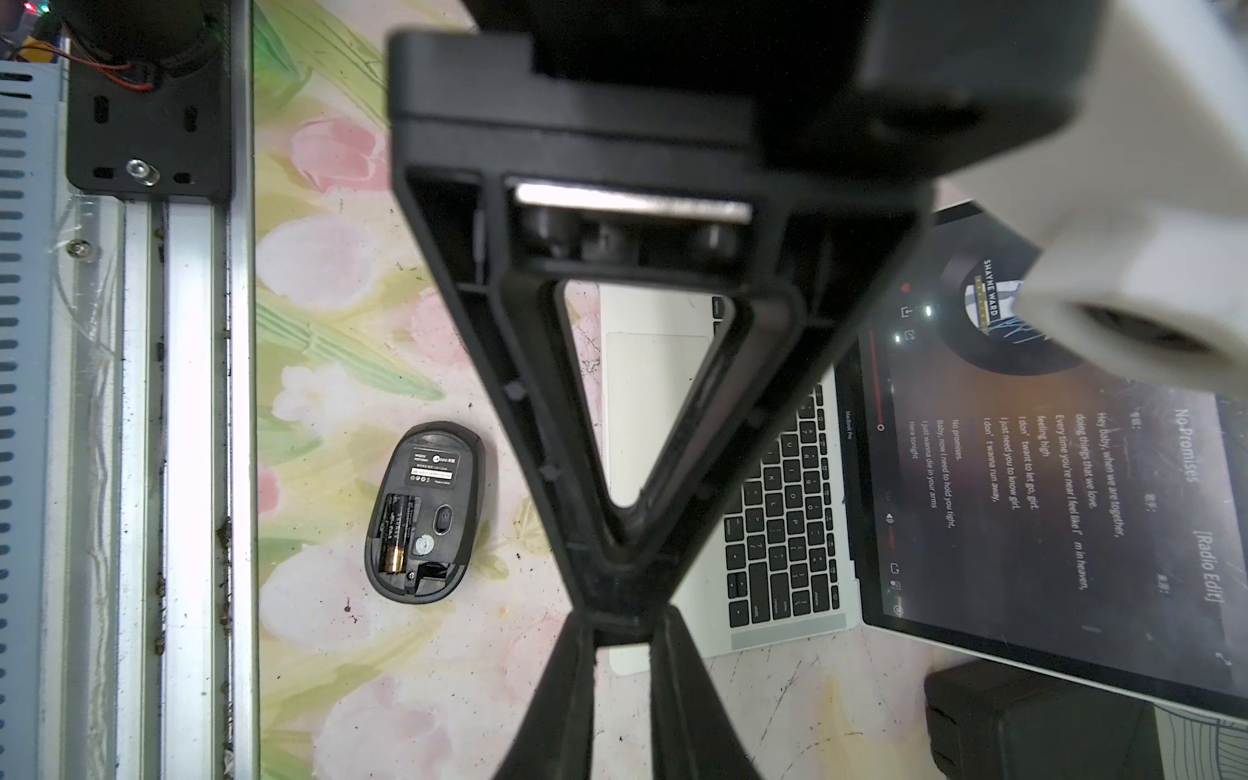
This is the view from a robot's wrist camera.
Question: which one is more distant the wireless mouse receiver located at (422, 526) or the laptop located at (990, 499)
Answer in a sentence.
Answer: Between the laptop located at (990, 499) and the wireless mouse receiver located at (422, 526), the one that lies farther from the camera is the laptop.

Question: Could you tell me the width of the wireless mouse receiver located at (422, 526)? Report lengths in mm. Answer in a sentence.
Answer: The true width of the wireless mouse receiver located at (422, 526) is 59 mm.

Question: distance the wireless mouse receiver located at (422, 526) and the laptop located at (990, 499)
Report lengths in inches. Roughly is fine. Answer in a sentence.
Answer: Measured in 3D, the distance from the wireless mouse receiver located at (422, 526) to the laptop located at (990, 499) is 15 in.

